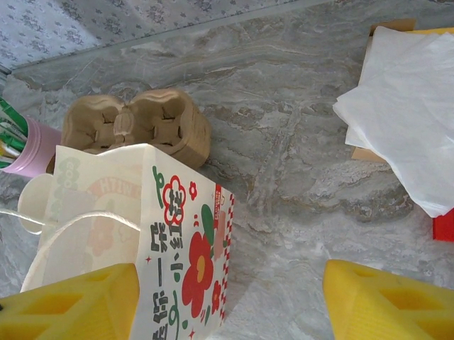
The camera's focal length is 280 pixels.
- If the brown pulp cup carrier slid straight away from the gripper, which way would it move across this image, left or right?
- Left
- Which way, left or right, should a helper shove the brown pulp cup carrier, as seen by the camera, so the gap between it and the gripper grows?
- Left
